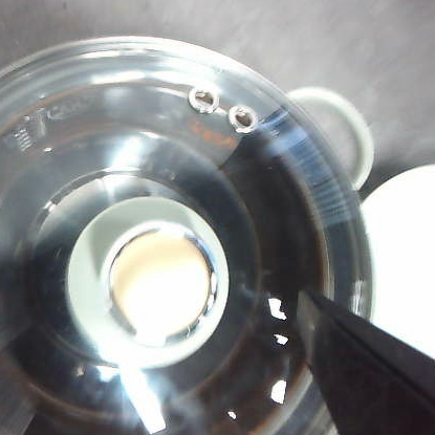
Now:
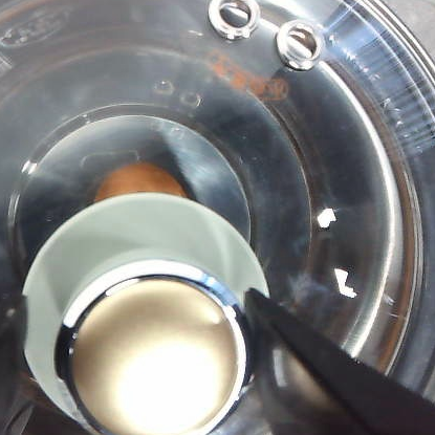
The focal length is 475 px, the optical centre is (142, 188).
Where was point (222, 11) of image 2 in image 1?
[196, 97]
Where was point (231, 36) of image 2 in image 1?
[201, 111]
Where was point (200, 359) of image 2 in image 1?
[189, 278]
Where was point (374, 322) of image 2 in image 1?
hidden
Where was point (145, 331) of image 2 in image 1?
[157, 259]
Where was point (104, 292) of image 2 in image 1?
[134, 236]
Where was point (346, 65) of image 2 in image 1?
[272, 137]
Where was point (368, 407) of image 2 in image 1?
on the gripper
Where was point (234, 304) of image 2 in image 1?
[208, 248]
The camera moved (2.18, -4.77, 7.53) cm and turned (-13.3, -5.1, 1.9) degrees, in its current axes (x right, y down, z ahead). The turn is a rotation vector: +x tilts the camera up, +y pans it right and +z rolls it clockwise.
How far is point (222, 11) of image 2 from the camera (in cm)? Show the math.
Same point in image 1: (196, 97)
Lens distortion: small
With the camera's turn undone = (196, 97) rotated by (13.3, 5.1, -1.9) degrees = (240, -30)
Parallax in y = -30 - 11 = -41 px
Pixels from centre = -30 - 188 = -218 px
Depth = (focal length · move down - pixels from centre · move ahead) / parallax = (475 · (-4.77) - (-218) · 7.53) / (-41) = (-2265.75 - (-1641.54)) / (-41) = -624.21 / (-41) = 15.2 cm
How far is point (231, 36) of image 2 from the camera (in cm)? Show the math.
Same point in image 1: (201, 111)
Lens distortion: small
With the camera's turn undone = (201, 111) rotated by (13.3, 5.1, -1.9) degrees = (246, -14)
Parallax in y = -14 - 36 = -50 px
Pixels from centre = -14 - 188 = -202 px
Depth = (focal length · move down - pixels from centre · move ahead) / parallax = (475 · (-4.77) - (-202) · 7.53) / (-50) = (-2265.75 - (-1521.06)) / (-50) = -744.69 / (-50) = 14.9 cm
